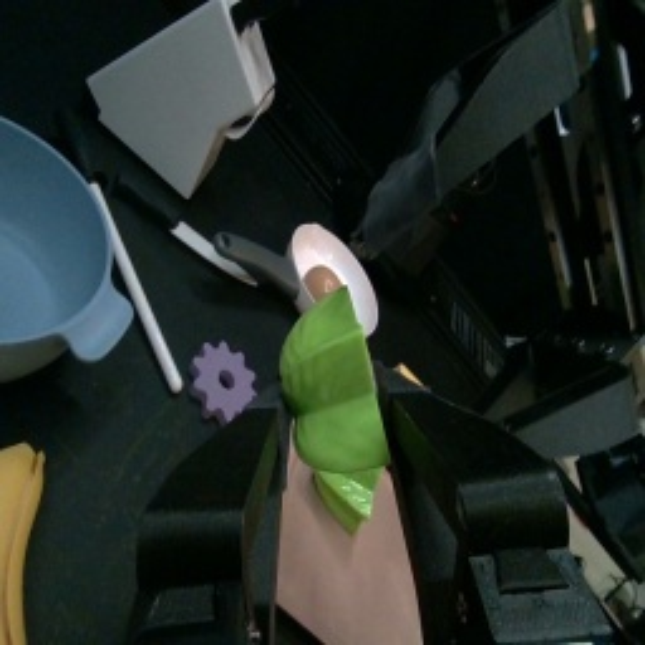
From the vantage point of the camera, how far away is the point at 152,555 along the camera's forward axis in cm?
6.9

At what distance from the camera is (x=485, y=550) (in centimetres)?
7.1

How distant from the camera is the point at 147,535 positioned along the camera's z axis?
0.229 feet

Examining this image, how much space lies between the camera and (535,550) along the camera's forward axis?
72 millimetres

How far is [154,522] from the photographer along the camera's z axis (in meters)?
0.071

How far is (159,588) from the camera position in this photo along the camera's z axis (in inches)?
2.72

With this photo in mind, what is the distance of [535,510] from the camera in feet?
0.236

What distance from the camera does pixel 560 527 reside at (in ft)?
0.236
